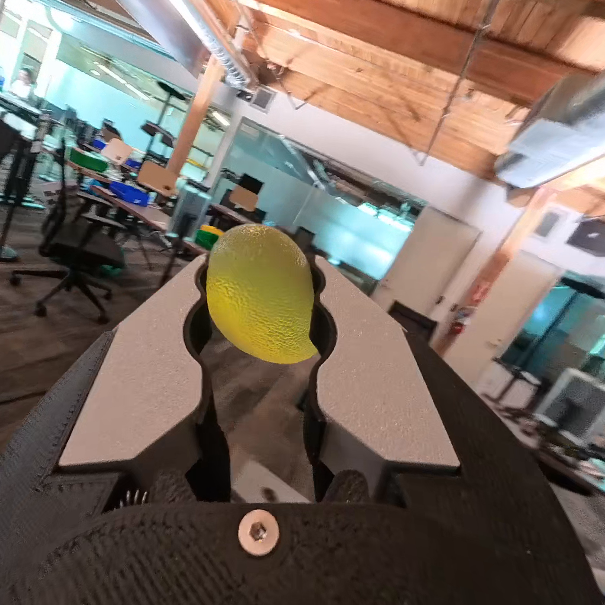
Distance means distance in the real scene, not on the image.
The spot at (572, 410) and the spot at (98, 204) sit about three hundred thirteen centimetres from each other.
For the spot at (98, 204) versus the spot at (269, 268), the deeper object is the spot at (98, 204).
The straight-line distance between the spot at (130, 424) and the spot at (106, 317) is two hundred fifty-four centimetres.
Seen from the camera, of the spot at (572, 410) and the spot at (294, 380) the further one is the spot at (294, 380).
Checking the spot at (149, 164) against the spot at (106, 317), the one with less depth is the spot at (106, 317).
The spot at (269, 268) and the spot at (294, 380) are three hundred two centimetres apart.
